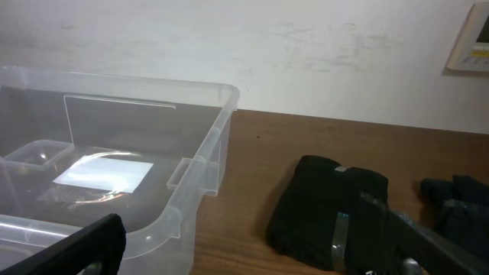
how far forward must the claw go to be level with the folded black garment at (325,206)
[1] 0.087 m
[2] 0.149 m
[2] 0.149 m
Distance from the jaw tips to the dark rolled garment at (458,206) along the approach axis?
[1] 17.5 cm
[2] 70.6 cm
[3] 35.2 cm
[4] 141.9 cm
[1] 17.5 cm
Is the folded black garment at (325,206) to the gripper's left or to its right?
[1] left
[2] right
[2] right
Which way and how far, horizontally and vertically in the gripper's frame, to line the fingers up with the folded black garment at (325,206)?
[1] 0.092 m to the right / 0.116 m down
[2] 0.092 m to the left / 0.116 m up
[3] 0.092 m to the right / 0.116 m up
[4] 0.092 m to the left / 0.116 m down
[1] 0.092 m to the right / 0.116 m down
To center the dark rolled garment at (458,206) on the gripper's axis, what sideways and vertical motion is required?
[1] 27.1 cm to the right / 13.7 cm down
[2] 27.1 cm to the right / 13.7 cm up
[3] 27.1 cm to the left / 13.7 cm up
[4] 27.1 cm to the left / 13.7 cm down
[1] 27.1 cm to the right / 13.7 cm down
